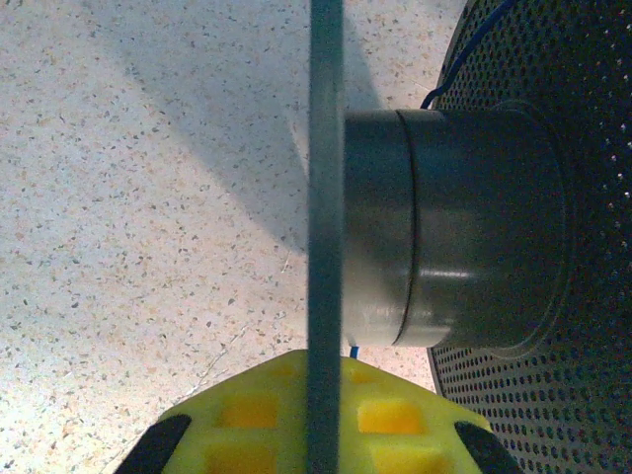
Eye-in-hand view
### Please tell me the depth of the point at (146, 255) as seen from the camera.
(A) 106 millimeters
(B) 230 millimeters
B

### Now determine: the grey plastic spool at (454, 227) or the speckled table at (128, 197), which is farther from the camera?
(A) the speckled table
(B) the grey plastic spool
A

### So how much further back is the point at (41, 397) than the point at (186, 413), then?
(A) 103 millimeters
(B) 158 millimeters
B

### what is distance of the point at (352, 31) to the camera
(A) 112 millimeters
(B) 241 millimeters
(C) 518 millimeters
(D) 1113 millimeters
B

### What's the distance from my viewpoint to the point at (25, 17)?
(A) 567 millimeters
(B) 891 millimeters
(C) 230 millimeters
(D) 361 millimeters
C

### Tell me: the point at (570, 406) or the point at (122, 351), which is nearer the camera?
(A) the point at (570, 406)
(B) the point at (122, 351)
A

